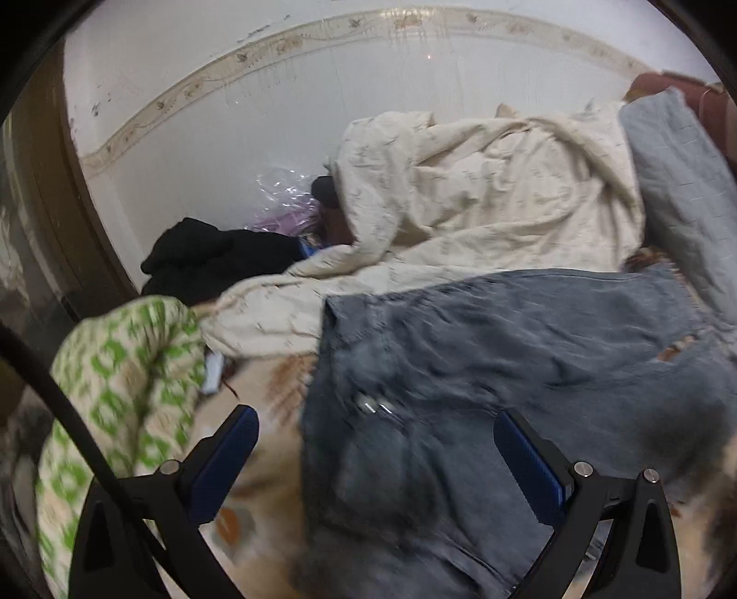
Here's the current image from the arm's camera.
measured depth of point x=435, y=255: 0.426 m
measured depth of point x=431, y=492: 0.194 m
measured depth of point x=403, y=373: 0.291 m
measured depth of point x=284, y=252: 0.484 m
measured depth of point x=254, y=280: 0.422 m
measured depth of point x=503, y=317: 0.315 m
